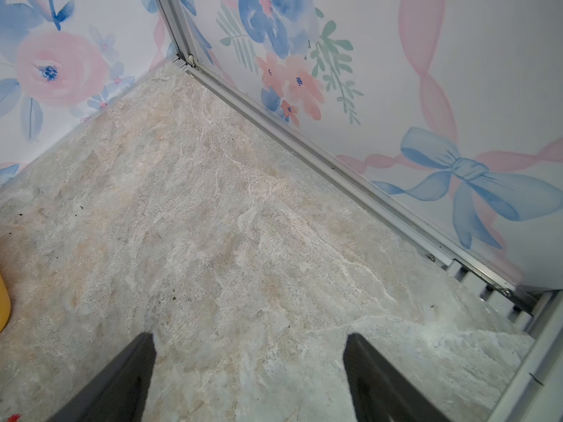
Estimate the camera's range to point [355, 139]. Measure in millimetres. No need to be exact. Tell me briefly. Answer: It's about 362mm away.
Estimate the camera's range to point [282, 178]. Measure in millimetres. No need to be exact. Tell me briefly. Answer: It's about 412mm away.
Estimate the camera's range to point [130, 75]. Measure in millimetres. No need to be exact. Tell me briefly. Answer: It's about 456mm away.
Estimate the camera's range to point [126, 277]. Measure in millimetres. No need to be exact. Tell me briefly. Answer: It's about 343mm away.
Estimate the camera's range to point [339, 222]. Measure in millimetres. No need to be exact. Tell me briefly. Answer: It's about 380mm away.
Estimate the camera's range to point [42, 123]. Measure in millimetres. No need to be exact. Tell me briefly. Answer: It's about 386mm away.
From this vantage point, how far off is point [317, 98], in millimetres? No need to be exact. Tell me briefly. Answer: Around 359mm.
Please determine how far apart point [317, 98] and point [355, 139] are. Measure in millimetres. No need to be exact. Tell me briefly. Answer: 78mm
